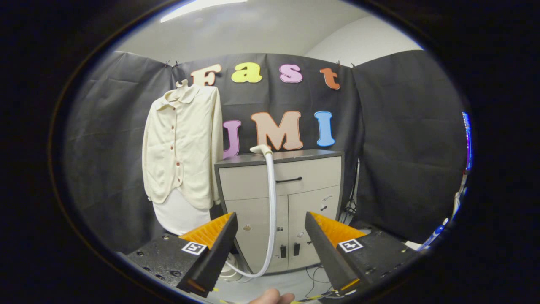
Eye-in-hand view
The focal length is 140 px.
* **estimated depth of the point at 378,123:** 88.2 cm.
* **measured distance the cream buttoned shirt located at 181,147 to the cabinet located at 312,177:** 55.3 cm.
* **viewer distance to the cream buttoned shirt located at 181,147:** 47.7 cm.
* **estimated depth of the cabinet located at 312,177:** 53.3 cm.
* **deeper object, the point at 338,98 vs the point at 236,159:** The point at 338,98.
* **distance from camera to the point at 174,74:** 73.4 cm.
